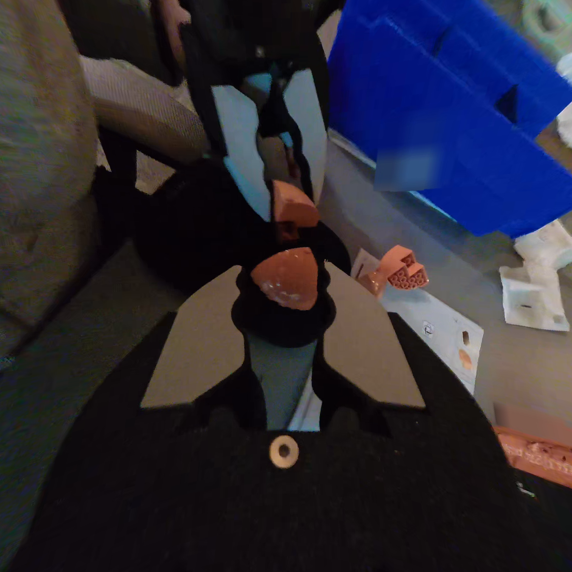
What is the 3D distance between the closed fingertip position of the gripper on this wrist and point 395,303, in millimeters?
164

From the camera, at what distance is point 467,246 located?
0.31 meters

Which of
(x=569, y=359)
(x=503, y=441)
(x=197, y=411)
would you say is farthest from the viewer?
(x=569, y=359)

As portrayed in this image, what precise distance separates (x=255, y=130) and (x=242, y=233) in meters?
0.08

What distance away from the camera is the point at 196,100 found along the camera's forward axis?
15.3 cm

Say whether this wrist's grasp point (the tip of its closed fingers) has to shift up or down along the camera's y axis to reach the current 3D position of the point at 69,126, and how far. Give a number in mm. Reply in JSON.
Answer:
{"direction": "up", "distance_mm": 69}

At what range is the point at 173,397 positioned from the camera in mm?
63

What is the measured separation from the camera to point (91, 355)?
164 millimetres

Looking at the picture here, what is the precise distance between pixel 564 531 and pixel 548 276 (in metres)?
0.30

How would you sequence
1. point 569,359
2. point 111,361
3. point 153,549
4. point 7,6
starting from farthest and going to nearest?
point 569,359 → point 111,361 → point 7,6 → point 153,549

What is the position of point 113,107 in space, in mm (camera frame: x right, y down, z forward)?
(-194, -202, 271)

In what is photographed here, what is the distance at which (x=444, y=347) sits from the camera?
25.8cm

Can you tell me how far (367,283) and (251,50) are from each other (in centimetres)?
18.3

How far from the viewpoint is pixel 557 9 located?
587 mm

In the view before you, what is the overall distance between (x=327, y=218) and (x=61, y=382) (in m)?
0.25

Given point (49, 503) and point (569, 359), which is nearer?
point (49, 503)

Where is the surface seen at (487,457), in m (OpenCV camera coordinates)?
(0.044, 0.037, 0.052)

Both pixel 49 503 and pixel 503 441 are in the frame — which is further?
pixel 503 441

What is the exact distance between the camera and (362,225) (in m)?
0.27

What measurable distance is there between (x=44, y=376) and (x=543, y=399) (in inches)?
18.87

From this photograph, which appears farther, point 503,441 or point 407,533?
point 503,441

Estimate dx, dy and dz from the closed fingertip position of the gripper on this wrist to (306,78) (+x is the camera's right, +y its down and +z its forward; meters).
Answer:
(0.015, -0.137, 0.027)

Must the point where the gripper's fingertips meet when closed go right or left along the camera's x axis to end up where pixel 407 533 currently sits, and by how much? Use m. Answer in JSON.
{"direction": "right", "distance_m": 0.021}

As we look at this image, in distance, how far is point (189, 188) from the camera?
0.660 ft

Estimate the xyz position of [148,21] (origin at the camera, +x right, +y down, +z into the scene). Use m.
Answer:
(-0.100, -0.193, 0.175)

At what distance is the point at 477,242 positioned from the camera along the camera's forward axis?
0.32 meters

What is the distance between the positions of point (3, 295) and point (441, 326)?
0.35 metres
